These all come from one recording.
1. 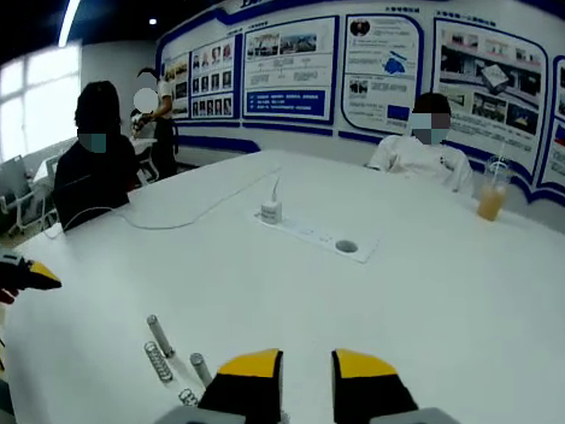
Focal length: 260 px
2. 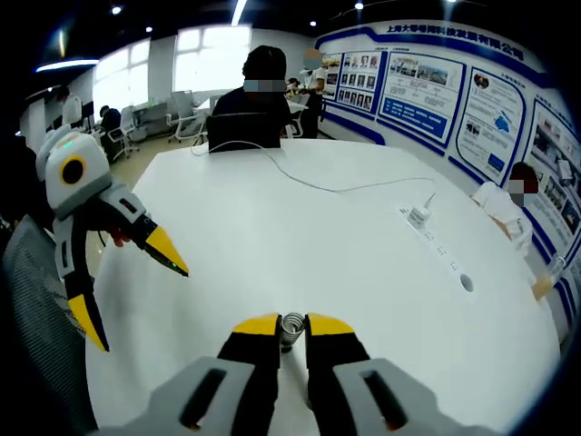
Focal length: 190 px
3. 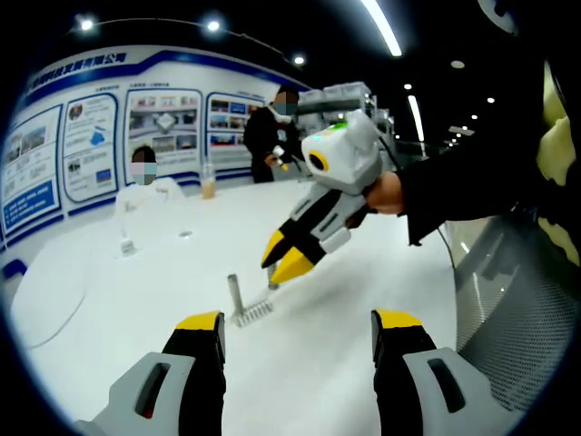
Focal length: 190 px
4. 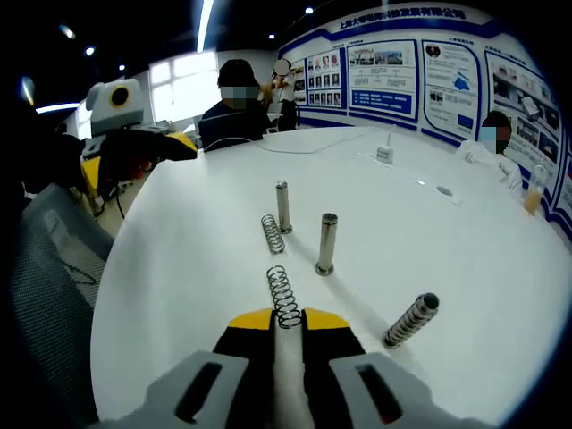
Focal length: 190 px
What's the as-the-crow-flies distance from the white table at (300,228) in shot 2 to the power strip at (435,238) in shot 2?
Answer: Approximately 28.6 cm
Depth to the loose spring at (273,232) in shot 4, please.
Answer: Approximately 20.8 cm
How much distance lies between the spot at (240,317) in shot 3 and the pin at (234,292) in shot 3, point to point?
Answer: Approximately 3.8 cm
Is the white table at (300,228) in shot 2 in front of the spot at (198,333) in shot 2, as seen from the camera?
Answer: Nope
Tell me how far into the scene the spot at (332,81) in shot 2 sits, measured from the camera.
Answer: Approximately 297.7 cm
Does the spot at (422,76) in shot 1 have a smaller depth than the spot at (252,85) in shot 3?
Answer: Yep
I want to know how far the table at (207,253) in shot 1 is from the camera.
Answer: Approximately 42.3 cm
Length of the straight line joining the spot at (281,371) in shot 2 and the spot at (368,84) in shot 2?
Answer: Approximately 326.6 cm
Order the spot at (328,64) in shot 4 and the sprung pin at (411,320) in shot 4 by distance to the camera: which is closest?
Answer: The sprung pin at (411,320) in shot 4
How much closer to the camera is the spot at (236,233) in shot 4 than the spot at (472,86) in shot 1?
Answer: 110.1 cm
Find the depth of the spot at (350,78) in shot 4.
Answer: Approximately 207.8 cm
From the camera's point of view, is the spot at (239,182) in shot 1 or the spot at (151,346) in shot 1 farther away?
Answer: The spot at (239,182) in shot 1
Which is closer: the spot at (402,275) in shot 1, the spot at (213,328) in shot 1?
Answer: The spot at (213,328) in shot 1
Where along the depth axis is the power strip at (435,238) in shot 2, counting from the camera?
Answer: Approximately 31.7 cm
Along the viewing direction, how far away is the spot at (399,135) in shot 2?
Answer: Approximately 201.8 cm
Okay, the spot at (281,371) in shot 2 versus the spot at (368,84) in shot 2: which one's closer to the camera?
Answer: The spot at (281,371) in shot 2
